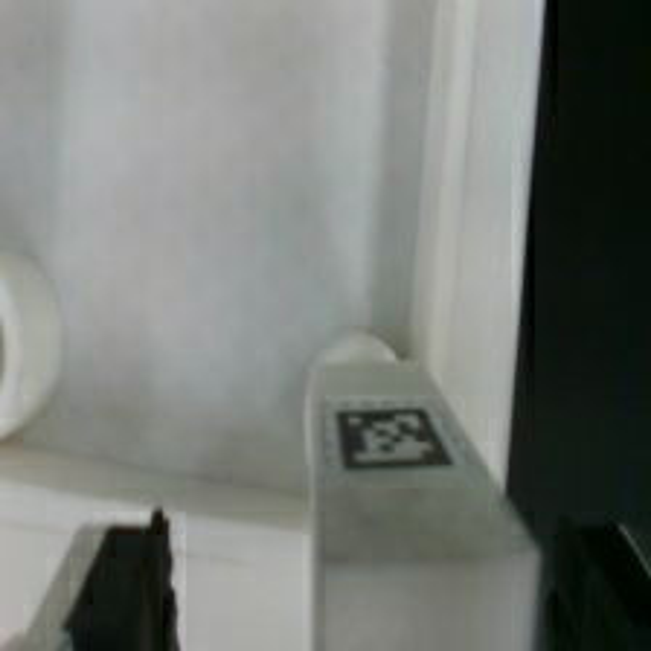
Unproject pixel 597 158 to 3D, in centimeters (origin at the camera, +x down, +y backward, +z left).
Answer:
(-3.4, -17.3, -10.0)

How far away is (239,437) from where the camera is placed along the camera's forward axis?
0.519ft

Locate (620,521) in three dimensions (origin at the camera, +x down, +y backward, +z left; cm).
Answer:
(4.3, -17.6, -11.1)

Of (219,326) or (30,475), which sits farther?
(219,326)

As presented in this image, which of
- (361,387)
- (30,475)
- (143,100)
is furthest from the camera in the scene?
(143,100)

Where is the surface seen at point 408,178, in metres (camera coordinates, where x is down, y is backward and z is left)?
(-0.029, -0.164, -0.028)

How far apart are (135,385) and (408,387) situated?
96 mm

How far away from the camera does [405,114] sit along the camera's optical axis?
0.164 meters

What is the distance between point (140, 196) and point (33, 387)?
0.152 feet

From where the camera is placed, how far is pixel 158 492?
14.1 centimetres

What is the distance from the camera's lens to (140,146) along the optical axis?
155mm

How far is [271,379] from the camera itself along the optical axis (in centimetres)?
15.9

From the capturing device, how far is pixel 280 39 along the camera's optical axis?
159 mm

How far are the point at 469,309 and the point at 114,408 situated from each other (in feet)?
0.383

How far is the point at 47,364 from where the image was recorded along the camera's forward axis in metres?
0.146

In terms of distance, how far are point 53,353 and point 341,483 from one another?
0.382ft

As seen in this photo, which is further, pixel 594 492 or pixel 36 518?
pixel 594 492

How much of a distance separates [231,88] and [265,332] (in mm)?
49

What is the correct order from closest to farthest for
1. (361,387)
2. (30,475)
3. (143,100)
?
1. (361,387)
2. (30,475)
3. (143,100)

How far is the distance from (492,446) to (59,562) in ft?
0.414

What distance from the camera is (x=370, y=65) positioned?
162 millimetres

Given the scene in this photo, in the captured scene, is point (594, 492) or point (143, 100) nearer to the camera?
point (143, 100)

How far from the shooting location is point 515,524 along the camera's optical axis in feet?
0.225
